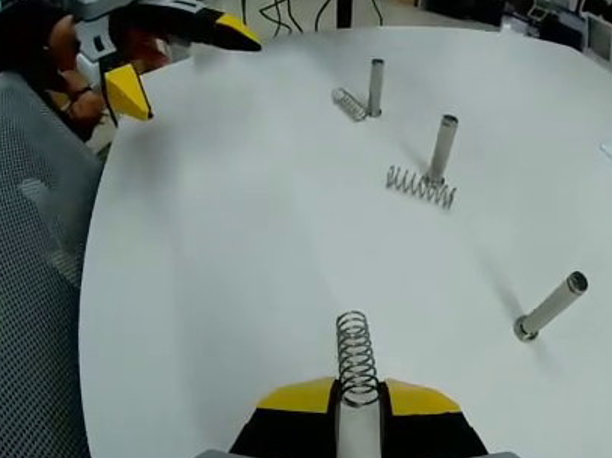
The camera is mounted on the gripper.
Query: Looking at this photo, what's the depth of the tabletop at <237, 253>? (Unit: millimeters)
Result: 204
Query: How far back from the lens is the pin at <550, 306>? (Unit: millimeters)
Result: 123
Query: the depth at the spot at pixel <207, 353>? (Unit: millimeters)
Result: 162
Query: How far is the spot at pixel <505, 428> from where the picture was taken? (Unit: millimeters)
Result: 116
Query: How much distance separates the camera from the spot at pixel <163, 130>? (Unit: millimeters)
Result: 317
